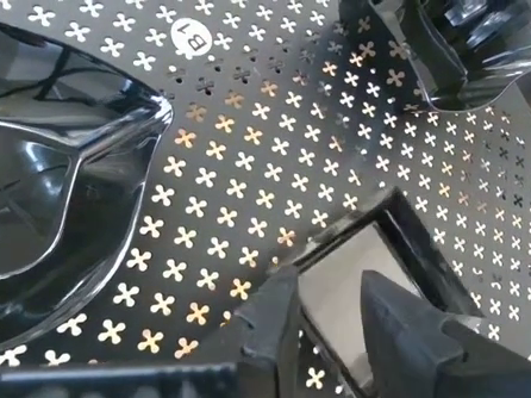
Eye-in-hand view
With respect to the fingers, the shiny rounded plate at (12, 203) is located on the left.
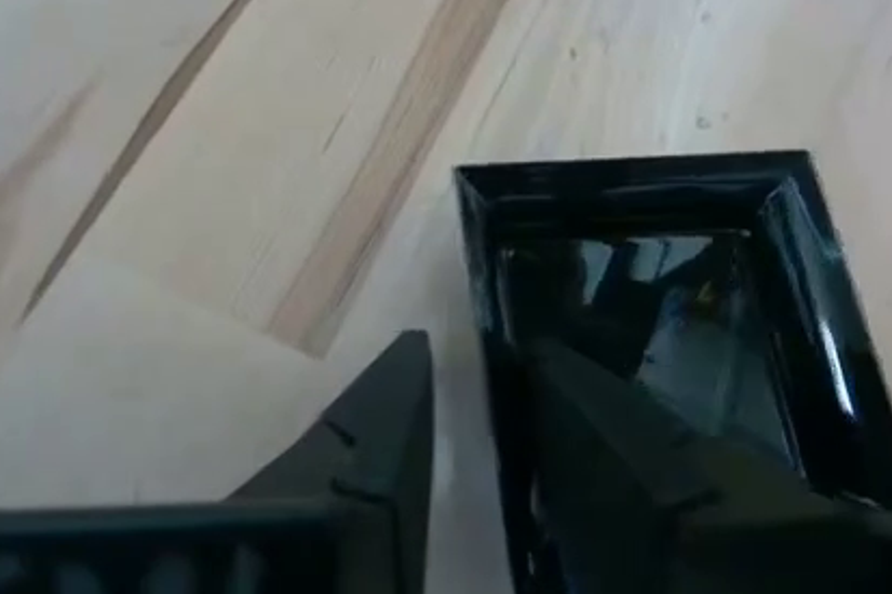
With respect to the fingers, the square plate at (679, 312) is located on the right.
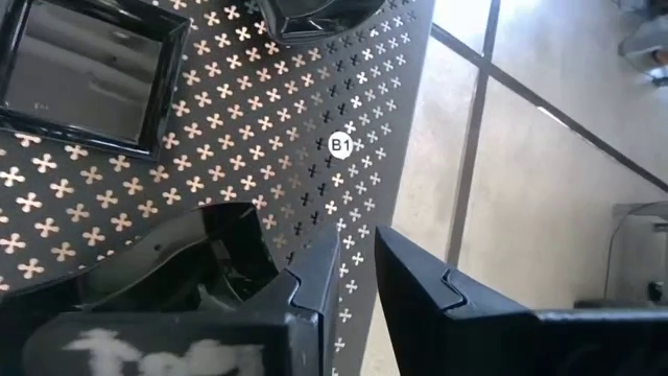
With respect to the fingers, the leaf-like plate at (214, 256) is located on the left.
